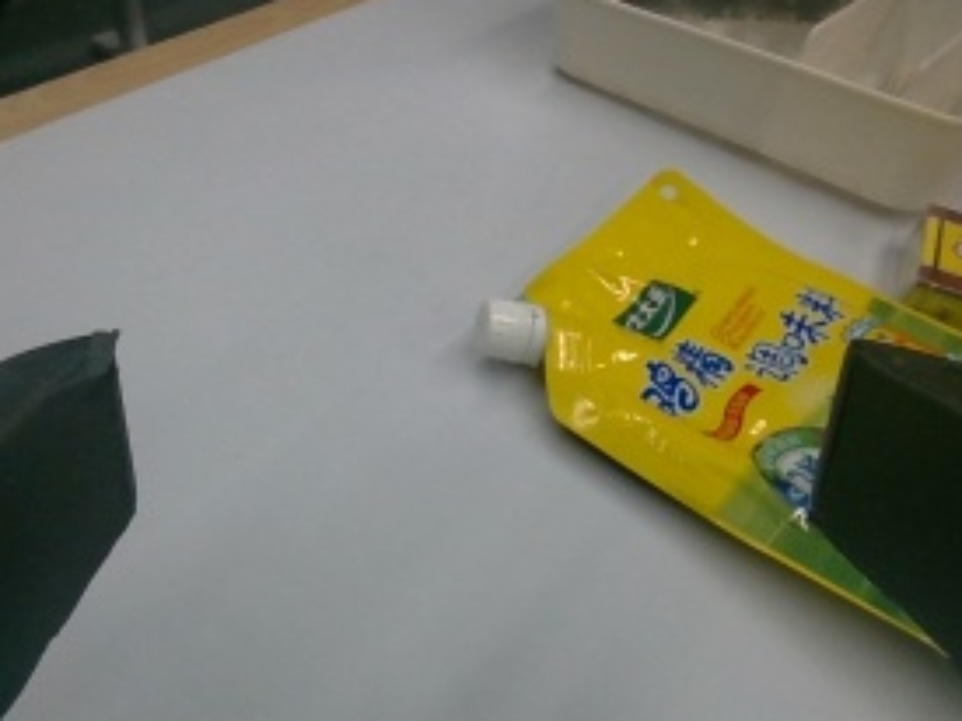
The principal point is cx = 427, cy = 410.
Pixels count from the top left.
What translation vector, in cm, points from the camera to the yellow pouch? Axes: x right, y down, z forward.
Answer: (10.0, -3.1, 28.0)
